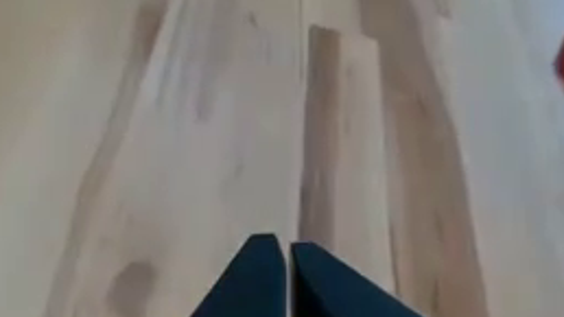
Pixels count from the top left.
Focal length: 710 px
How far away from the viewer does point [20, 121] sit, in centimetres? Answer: 32.5 cm.
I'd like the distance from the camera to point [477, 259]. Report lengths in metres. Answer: Somewhere near 0.341 m.
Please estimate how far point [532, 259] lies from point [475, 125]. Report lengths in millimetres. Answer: I get 94 mm.
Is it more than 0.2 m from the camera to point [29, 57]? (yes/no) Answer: yes
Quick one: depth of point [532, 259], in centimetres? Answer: Estimated at 35.1 cm.
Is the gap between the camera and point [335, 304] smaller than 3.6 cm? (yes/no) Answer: no
